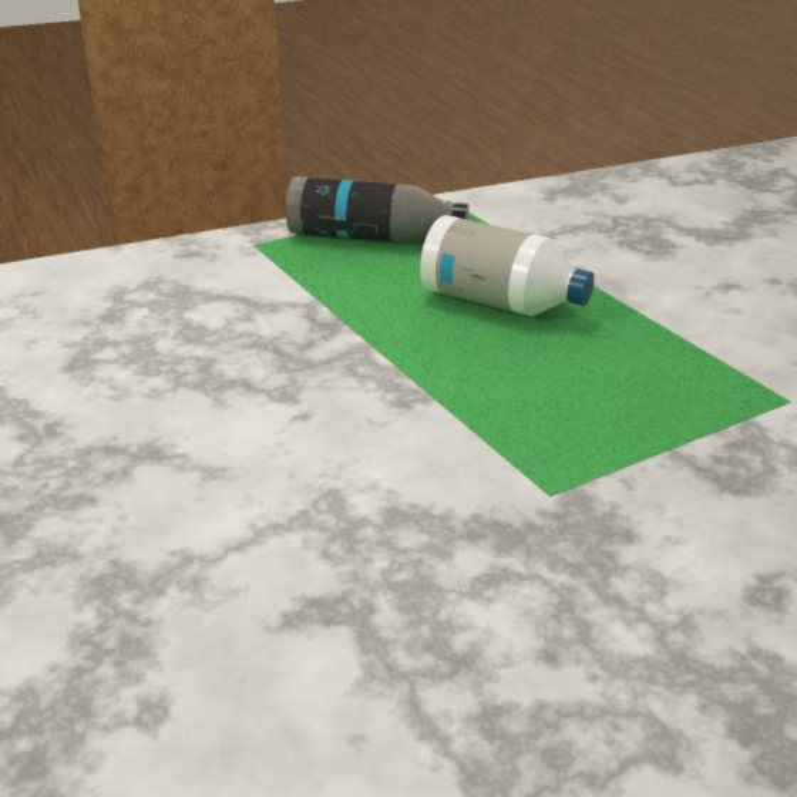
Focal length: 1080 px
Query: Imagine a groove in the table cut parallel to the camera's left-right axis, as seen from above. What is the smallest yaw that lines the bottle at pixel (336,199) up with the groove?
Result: 11 deg
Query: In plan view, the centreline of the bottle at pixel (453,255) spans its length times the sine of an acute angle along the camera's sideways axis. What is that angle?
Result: 60 deg
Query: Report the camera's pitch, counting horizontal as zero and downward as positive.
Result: 32 deg
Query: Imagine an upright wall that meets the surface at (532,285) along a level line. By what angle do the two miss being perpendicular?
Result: 80 deg
